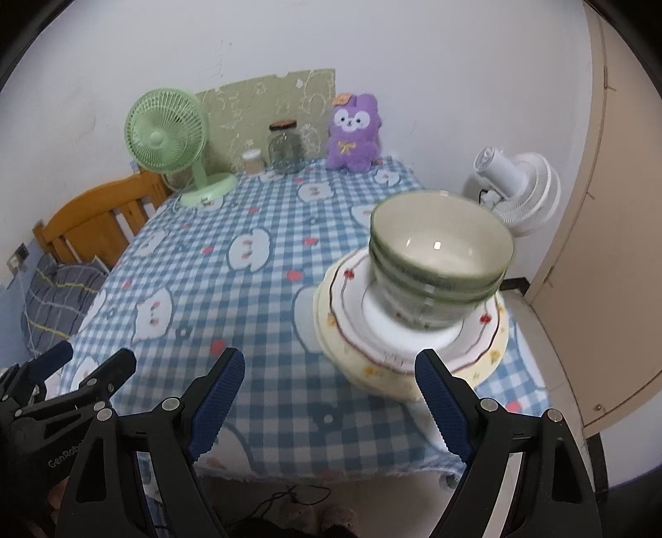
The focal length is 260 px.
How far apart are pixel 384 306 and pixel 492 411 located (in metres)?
0.206

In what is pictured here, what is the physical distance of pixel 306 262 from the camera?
1.215 feet

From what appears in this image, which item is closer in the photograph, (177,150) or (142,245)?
(177,150)

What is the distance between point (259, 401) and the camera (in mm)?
230

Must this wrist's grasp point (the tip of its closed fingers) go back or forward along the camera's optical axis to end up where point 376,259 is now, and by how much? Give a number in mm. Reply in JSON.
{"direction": "forward", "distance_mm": 70}

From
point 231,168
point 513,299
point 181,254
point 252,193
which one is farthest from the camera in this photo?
point 513,299

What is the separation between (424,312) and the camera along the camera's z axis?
7.50 inches

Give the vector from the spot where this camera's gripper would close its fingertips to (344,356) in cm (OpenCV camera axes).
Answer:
(1.2, 2.6, 8.4)

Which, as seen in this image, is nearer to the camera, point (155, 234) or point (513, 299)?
point (155, 234)

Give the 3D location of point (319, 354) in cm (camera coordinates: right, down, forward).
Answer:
(-1.0, 7.5, 26.5)

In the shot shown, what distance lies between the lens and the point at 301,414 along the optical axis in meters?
0.219

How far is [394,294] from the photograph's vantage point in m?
0.197

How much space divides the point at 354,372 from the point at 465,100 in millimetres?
824

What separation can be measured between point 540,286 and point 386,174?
3.626 ft

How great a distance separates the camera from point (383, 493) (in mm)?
616

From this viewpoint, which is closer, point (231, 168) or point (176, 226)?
point (176, 226)

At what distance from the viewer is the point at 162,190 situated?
2.141ft

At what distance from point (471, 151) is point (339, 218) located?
0.600m

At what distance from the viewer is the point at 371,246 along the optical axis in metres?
0.205

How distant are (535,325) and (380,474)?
134.8 centimetres

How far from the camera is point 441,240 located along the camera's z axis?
232mm

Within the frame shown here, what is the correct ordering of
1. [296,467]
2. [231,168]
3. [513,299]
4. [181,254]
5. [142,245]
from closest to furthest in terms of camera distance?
[296,467] < [181,254] < [142,245] < [231,168] < [513,299]

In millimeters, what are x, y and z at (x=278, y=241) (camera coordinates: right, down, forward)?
(-85, -71, 415)

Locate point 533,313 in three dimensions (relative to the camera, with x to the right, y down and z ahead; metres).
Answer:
(1.133, 0.165, 1.068)

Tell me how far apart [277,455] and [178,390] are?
5.40 inches

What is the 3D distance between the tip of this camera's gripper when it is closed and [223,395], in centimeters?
6.0

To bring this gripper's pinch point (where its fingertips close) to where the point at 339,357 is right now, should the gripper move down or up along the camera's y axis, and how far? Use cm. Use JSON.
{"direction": "down", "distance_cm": 2.7}
